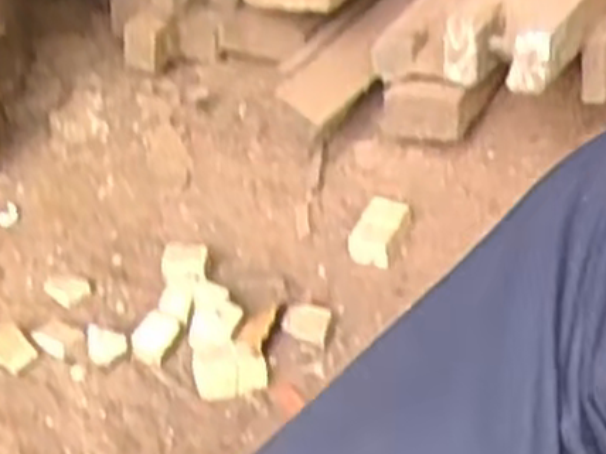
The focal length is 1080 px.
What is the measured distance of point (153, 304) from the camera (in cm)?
98.8

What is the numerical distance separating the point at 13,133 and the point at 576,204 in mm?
877

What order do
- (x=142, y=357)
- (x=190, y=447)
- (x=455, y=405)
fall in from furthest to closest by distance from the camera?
(x=142, y=357) > (x=190, y=447) > (x=455, y=405)

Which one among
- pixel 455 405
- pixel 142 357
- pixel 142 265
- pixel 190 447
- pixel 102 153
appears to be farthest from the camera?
pixel 102 153

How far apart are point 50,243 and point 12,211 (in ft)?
0.20

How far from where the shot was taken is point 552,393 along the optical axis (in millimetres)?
411

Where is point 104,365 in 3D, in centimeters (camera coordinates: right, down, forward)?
(-17.0, 11.9, 93.5)

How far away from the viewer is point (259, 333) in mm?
927

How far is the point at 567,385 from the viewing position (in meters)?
0.41

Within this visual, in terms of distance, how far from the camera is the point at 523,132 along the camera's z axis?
3.694ft

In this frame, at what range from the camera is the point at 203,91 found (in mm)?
1213

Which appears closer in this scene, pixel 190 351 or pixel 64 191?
pixel 190 351

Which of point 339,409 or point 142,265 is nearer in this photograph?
point 339,409

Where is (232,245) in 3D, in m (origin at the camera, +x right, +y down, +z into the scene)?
(-0.069, 0.018, 1.080)

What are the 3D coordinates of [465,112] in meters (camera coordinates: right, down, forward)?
(0.165, -0.117, 1.085)

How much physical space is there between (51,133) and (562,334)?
0.88m

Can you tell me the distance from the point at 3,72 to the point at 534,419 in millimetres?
969

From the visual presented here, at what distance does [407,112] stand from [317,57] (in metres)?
0.12

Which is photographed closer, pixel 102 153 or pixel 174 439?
pixel 174 439

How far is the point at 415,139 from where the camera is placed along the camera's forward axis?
1.12m

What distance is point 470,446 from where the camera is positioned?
0.42 meters

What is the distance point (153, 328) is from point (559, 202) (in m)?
0.58

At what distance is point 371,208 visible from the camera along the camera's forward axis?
104.9cm
